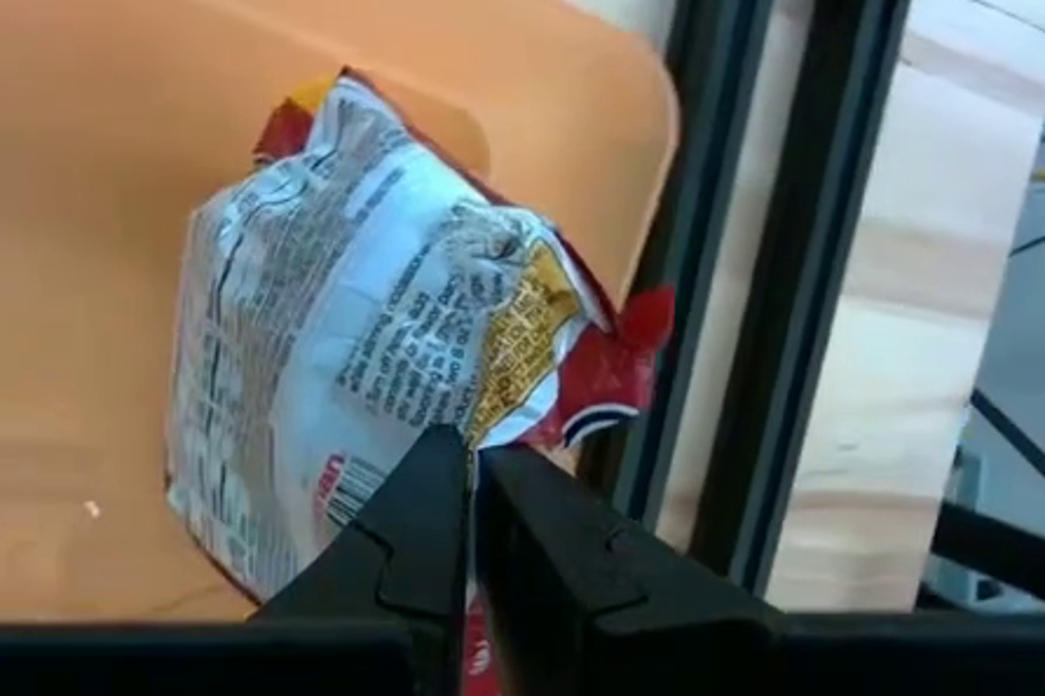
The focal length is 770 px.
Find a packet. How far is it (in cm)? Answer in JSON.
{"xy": [394, 305], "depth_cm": 11.0}
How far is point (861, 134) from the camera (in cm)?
24.6
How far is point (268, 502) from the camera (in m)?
0.123
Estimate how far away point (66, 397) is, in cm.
19.3
